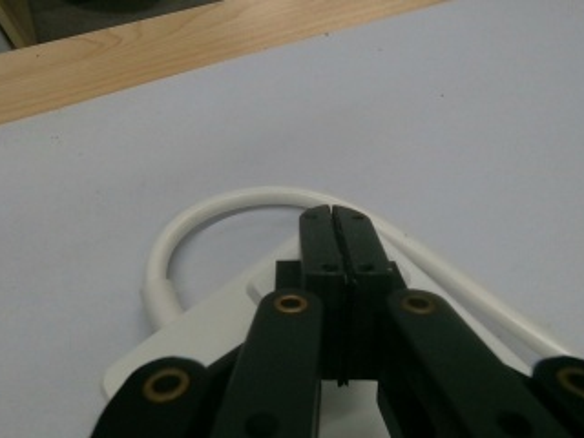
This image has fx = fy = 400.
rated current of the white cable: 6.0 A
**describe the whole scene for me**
A black two-finger gripper reaches in from the bottom of the view, over a flat white object with a thick white cable curving around from it. They're on a pale grey surface, with a light wooden edge along the top left.

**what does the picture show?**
A black gripper with its fingers together over a flat white object and its looped white cable.

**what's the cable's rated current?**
6.0 A

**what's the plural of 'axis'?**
The plural of 'axis' is 'axes'.

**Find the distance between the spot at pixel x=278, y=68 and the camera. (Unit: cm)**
20.3

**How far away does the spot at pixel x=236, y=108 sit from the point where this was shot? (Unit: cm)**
18.7

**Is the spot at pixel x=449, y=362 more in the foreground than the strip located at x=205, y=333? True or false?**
True

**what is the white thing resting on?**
A pale grey tabletop

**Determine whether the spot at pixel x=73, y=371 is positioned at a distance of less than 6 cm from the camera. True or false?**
False

